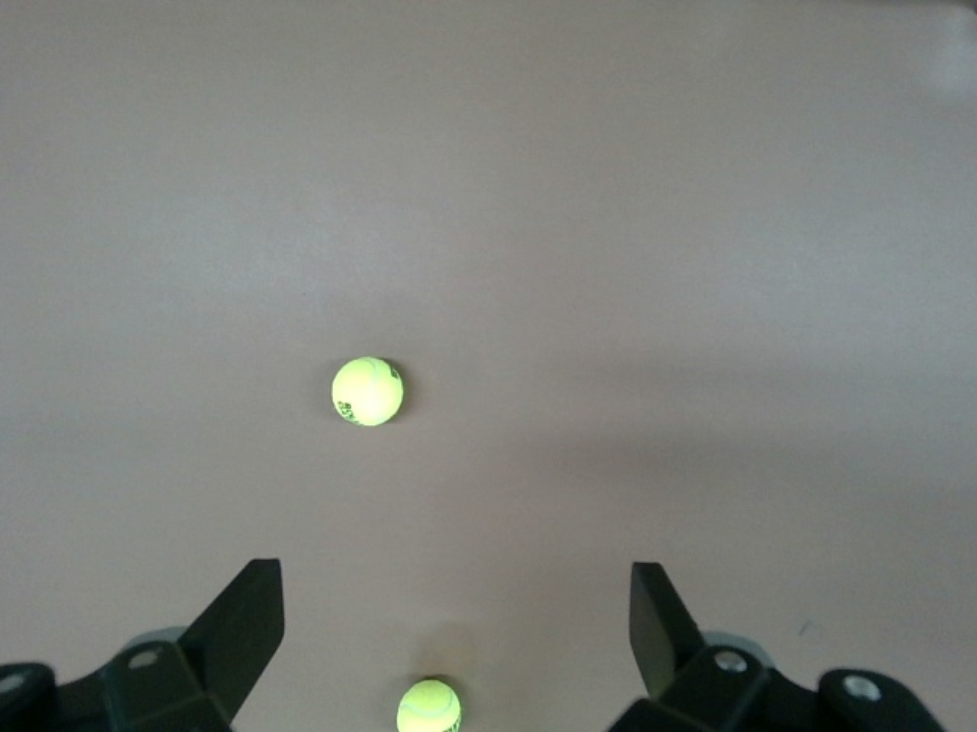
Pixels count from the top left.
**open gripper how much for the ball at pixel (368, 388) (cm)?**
6.7 cm

